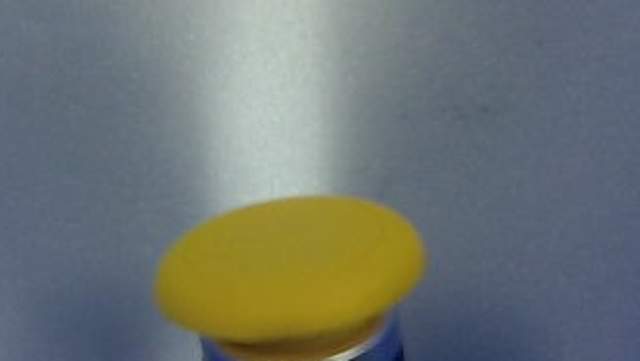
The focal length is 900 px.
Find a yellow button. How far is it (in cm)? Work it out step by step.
Position in the image: (307, 268)
Edges: (158, 272), (421, 272)
Apparent size = 421 - 158 = 263 px
True size ≈ 4.1 cm
Distance from the camera = focal length * true size / apparent size = 900 * 4.1 / 263 = 14.0 cm
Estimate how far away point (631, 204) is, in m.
0.19
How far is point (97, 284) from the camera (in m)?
0.19
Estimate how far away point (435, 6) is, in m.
0.18
